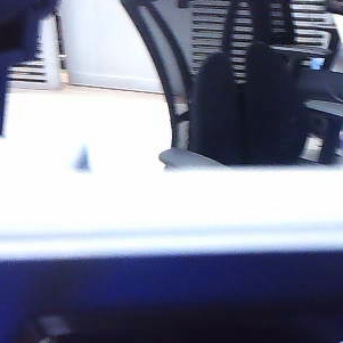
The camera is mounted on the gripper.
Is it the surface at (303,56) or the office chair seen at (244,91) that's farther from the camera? surface at (303,56)
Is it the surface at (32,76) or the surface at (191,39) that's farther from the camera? surface at (32,76)
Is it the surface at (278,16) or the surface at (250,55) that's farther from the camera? surface at (278,16)
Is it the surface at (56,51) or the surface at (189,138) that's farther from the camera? surface at (56,51)
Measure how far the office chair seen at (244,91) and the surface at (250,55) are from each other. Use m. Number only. 0.10
